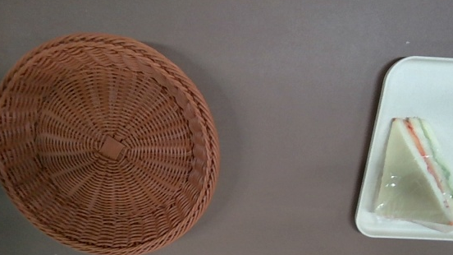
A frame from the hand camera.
**Given a 20 in finger opening, is the bare basket at [103, 142] too wide?**
no

**To place the sandwich at the bare basket at [103, 142], which direction across the image would it travel, left or right?**
left

**Take the tray at [431, 81] as the reference point: in the frame, is the bare basket at [103, 142] up or down from it?**
down

**Toward the bare basket at [103, 142]: must the tray at [431, 81] shift left or right in the frame?**
left

**which way does the tray at [431, 81] move in the image to get to the sandwich, up or down?**
down

